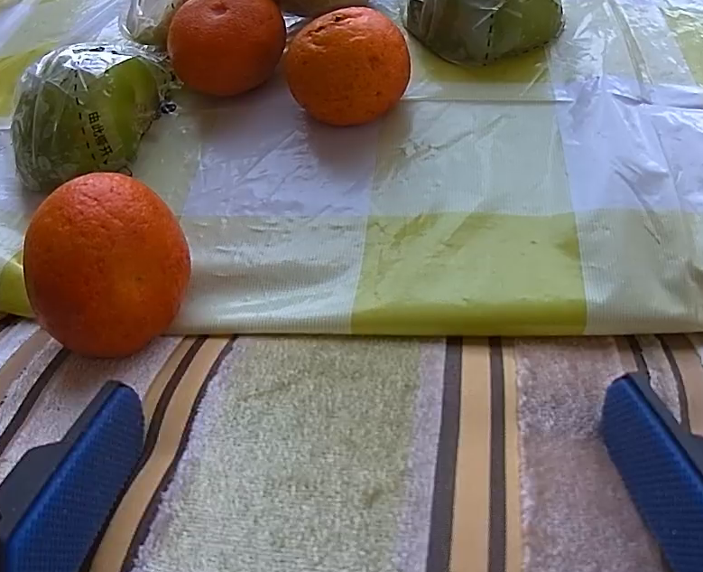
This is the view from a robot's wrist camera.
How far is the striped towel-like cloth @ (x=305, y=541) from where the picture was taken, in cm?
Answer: 10.1
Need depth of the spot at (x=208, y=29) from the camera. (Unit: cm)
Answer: 16.4
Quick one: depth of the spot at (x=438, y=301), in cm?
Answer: 13.4
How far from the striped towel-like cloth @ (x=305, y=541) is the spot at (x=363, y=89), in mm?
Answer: 120
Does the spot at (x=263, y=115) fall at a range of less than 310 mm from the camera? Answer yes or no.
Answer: Yes
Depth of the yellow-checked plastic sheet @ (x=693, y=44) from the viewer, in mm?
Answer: 171
